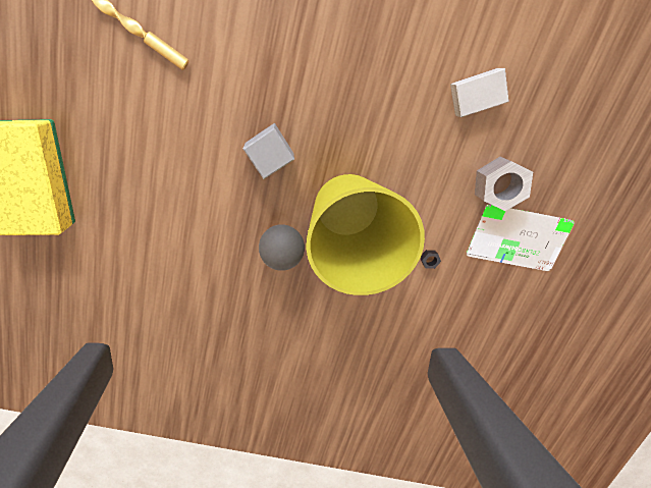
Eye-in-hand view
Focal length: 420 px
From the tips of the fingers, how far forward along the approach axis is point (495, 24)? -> 11.7 inches
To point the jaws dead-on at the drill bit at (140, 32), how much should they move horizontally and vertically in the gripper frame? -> 4.2 inches left; 3.5 inches up
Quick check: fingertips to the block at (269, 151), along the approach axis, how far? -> 10.6 inches
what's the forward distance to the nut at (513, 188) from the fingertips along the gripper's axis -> 11.3 inches
